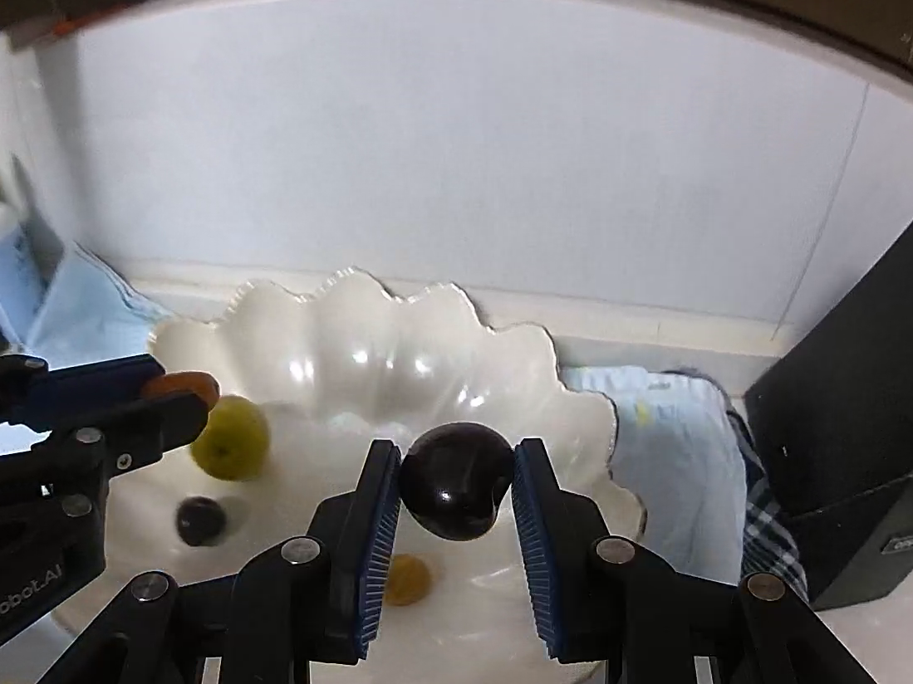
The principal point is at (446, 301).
In the camera's frame, with x right, y up, z backward, what is the (x, y, z) position of the dark plum in inches? -> (0.0, -1.4, -4.3)
